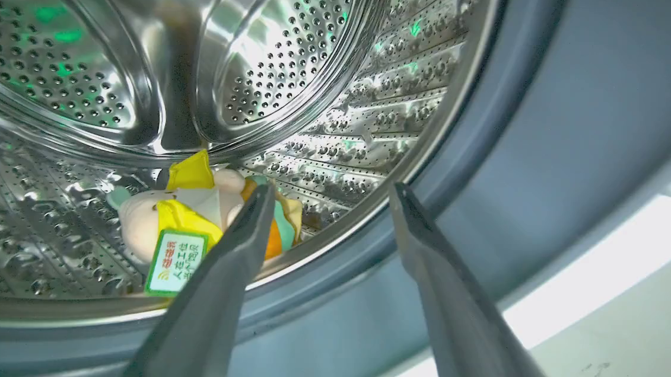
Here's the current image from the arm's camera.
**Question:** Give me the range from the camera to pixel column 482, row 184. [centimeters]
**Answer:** 15.1cm

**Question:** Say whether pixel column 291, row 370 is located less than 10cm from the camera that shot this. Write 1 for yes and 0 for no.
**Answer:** 0

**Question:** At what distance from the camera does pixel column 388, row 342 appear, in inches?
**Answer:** 6.5in

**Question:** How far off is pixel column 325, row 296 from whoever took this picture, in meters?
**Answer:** 0.196m

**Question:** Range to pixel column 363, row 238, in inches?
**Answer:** 7.8in

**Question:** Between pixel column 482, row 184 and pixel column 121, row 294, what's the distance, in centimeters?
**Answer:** 23.3cm

